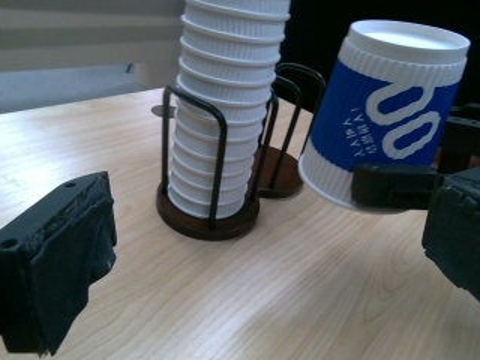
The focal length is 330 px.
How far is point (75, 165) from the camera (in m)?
0.359
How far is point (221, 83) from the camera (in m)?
0.234
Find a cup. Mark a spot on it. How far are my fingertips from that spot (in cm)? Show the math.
Where the fingertips would meet: pixel (264, 185), depth ≈ 11.2 cm
Cup: pixel (387, 113), depth ≈ 16.1 cm
Forward = object depth - fingertip depth = 16.1 - 11.2 = 4.9 cm
Right of the fingertips ≈ 6.6 cm
Down from the fingertips ≈ -3.5 cm
Straight-line distance = √(forward² + right² + down²) = √(4.9² + 6.6² + (-3.5)²) = 8.9 cm
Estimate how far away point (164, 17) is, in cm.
171.7
